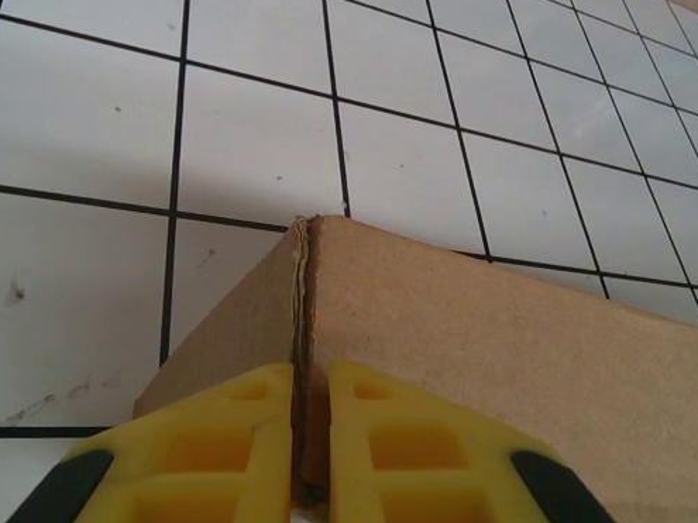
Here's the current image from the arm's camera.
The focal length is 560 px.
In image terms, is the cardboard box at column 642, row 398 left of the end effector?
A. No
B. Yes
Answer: A. No
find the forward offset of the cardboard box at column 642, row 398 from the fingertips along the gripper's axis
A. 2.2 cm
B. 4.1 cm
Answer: A. 2.2 cm
